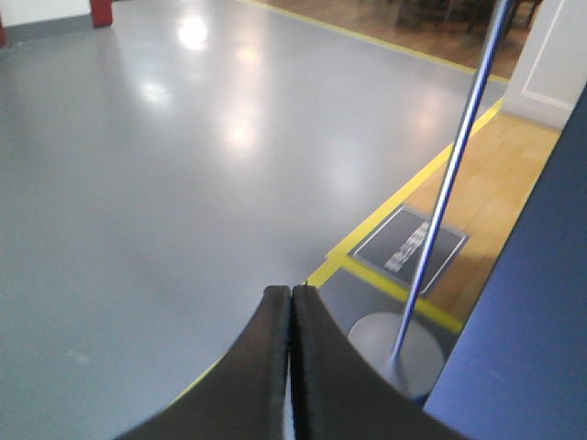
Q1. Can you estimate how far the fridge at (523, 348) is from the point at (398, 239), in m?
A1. Just about 1.170 m.

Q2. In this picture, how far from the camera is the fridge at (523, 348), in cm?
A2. Approximately 57.5 cm.

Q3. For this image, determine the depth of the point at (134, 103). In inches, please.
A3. Depth: 98.5 in.

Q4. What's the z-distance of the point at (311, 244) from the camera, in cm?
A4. 167.3 cm from the camera.

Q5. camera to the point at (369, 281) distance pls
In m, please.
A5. Roughly 1.539 m.

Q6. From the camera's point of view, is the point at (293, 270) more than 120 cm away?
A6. yes

